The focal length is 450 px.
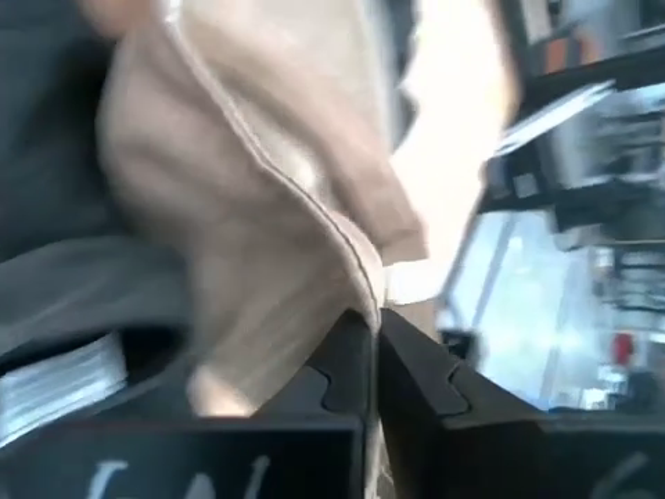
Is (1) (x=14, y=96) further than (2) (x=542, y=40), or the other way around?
(2) (x=542, y=40)

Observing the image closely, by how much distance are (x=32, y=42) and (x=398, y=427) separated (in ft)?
0.503

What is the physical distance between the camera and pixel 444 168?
0.469m

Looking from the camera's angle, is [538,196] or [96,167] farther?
[538,196]

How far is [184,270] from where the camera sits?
0.453 ft

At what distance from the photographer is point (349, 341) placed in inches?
3.32

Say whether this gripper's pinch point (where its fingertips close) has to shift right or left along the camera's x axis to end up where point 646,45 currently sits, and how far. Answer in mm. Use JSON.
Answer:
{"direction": "right", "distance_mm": 378}

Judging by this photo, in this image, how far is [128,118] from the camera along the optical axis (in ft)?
0.424

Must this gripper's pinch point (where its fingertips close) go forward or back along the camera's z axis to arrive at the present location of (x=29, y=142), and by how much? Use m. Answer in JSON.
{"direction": "forward", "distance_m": 0.028}

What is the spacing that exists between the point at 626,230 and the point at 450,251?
441 mm

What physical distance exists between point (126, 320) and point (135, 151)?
5.1 cm

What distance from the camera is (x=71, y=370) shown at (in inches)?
4.45

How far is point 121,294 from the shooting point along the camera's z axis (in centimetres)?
12.1

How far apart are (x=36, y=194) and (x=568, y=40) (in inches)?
27.36

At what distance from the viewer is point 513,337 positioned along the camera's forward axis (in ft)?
9.483

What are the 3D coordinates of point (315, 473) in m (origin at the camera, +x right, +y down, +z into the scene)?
(-0.001, 0.017, 0.034)

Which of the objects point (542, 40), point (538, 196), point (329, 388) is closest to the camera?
point (329, 388)

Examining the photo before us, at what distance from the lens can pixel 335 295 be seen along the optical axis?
110 millimetres

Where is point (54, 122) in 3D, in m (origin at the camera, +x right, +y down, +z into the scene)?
(-0.089, -0.040, 0.142)

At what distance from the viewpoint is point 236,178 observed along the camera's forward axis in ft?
0.384

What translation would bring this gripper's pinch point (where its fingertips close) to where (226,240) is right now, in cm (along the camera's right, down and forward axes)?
(-4.1, -2.3, 2.1)

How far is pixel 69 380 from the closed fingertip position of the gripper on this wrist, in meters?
0.077

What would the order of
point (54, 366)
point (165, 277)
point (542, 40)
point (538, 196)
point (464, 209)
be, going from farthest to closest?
point (538, 196), point (542, 40), point (464, 209), point (165, 277), point (54, 366)

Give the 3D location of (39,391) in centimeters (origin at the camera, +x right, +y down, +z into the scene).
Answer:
(-7.3, 3.5, 11.0)

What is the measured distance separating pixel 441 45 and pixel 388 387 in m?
0.460

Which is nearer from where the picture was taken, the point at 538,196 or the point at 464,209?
the point at 464,209
